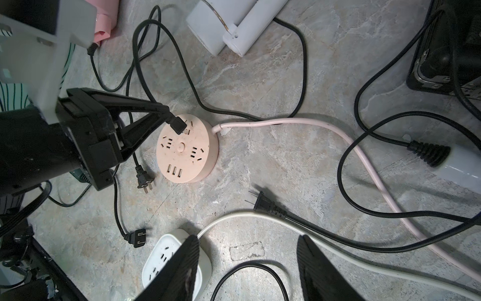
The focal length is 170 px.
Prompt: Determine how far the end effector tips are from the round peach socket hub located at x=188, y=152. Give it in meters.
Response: roughly 0.208 meters

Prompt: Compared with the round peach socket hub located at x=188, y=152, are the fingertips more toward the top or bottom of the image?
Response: The fingertips are nearer the bottom of the image than the round peach socket hub located at x=188, y=152.

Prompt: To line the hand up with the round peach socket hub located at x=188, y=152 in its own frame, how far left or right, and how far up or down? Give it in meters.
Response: The sideways and vertical offset from the gripper's axis to the round peach socket hub located at x=188, y=152 is 0.094 meters left and 0.039 meters down.

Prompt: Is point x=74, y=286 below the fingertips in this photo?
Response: Yes.

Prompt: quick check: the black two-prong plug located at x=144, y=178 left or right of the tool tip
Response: It's left for the black two-prong plug located at x=144, y=178.

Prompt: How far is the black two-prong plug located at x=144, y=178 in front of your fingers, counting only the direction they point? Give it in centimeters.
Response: 19.8 centimeters in the pointing direction.

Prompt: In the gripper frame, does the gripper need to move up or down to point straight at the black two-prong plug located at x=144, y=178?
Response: To aim directly at the black two-prong plug located at x=144, y=178, the end effector must shift, in its own frame, down.

